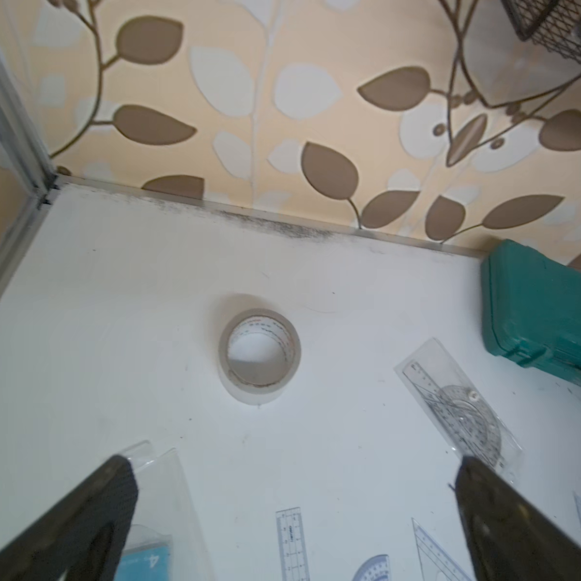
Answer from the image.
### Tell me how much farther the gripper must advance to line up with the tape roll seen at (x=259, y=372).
Looking down the gripper's axis, the fingertips are behind the tape roll seen at (x=259, y=372) by 255 mm.

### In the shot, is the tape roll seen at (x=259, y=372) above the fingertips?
Yes.

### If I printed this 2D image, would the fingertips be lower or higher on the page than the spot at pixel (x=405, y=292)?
The fingertips are lower in the 2D image.

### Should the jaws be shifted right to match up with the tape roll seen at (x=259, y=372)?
no

